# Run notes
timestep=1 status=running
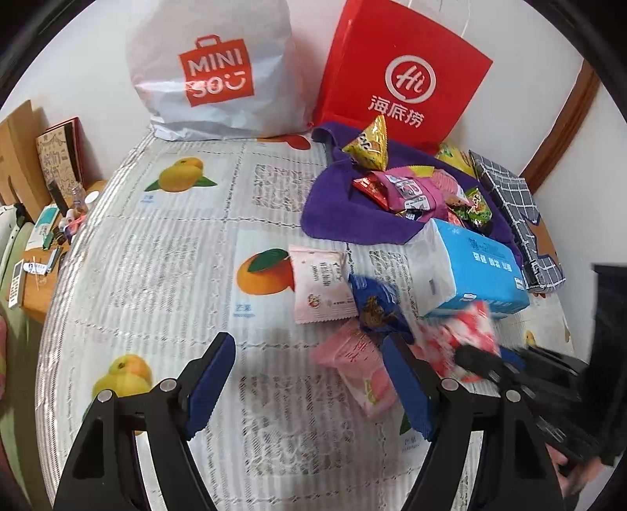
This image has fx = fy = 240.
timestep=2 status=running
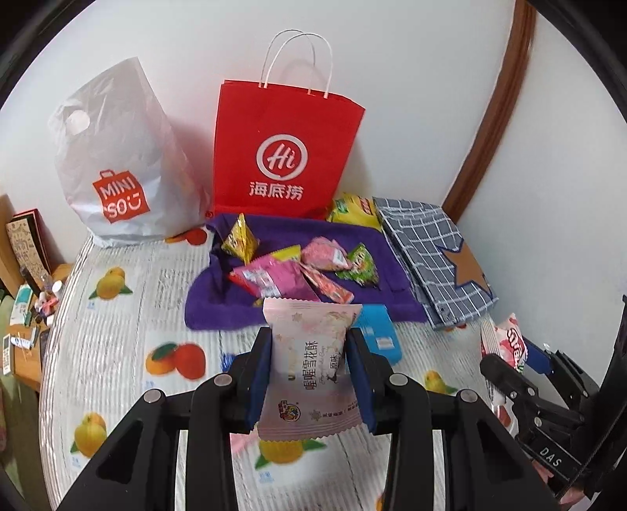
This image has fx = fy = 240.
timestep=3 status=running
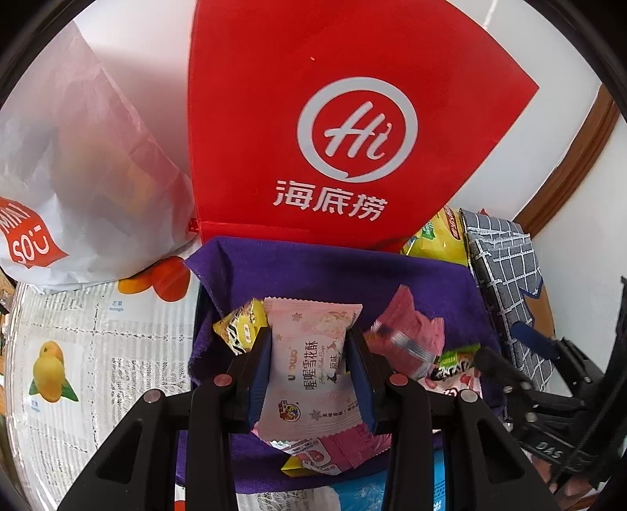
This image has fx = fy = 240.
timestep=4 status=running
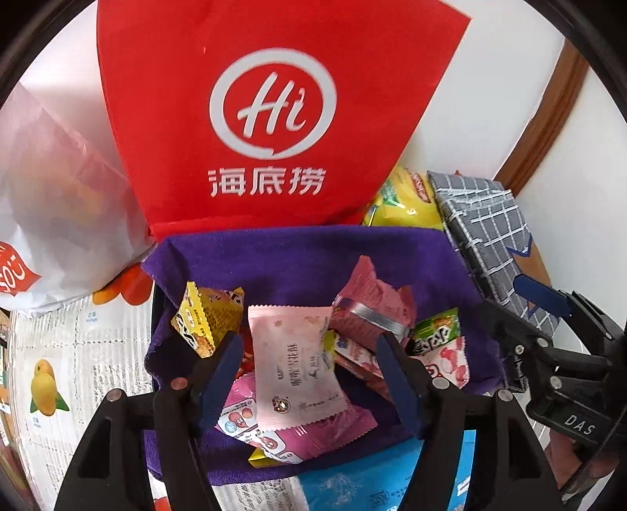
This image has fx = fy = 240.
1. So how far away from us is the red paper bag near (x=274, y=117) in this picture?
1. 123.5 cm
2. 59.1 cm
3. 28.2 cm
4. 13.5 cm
4.
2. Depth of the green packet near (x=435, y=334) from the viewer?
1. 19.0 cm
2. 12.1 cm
1.
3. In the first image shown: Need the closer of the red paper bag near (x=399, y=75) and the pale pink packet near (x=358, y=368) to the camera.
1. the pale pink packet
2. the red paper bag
1.
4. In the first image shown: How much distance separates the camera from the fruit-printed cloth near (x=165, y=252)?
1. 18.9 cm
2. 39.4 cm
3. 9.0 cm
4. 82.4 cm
1.
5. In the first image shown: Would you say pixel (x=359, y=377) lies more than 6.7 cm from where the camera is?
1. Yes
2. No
1.
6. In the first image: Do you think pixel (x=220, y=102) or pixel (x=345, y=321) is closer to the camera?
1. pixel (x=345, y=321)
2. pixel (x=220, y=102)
1.
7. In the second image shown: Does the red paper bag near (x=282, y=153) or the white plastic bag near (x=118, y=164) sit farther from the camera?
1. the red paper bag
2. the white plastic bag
1.
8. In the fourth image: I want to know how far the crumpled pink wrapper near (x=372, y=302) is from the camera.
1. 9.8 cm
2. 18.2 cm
2.
